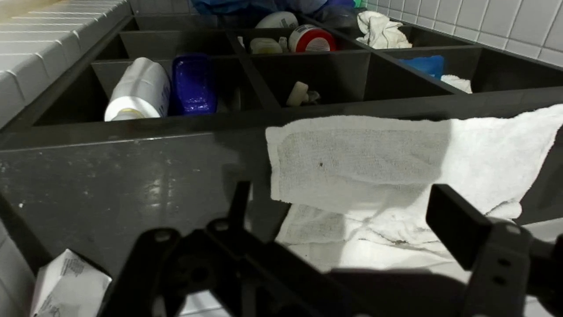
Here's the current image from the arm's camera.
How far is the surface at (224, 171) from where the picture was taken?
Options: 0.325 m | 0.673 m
0.325 m
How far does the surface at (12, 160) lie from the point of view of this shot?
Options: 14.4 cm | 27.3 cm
27.3 cm
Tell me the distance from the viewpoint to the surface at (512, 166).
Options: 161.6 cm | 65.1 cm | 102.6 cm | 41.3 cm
41.3 cm
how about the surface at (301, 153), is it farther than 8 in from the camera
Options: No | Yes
Yes
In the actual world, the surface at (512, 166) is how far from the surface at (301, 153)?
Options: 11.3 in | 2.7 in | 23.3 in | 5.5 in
11.3 in
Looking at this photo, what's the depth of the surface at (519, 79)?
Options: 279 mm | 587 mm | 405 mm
587 mm
